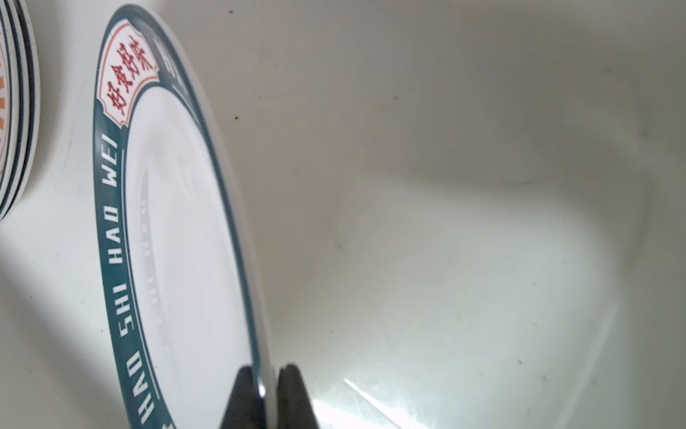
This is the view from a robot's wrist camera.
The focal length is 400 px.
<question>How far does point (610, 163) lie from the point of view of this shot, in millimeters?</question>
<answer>~115 mm</answer>
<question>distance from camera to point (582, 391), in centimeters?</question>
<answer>~13.0 cm</answer>
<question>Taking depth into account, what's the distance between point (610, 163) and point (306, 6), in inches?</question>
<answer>~3.8 in</answer>
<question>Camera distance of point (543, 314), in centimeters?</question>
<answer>~12.7 cm</answer>
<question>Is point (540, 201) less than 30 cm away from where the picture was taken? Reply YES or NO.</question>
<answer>YES</answer>
